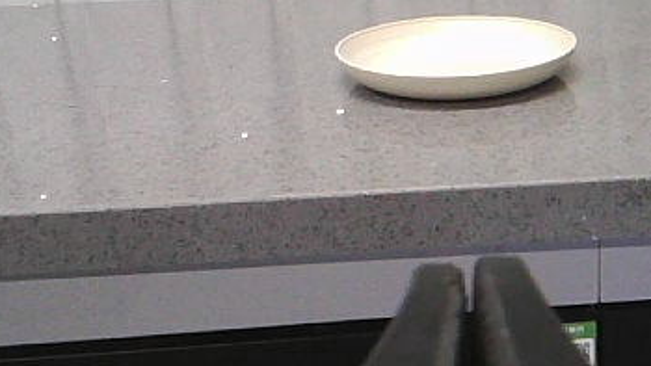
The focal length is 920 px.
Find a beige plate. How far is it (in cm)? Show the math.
Location: (434, 56)
Endpoints: (337, 57), (568, 57)
Apparent span = 568 - 337 = 231 px
True span ≈ 18.7 cm
Distance = focal length · true span / apparent span = 920 · 18.7 / 231 = 74.5 cm
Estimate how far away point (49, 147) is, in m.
0.638
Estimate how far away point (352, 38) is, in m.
0.786
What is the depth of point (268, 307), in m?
0.564
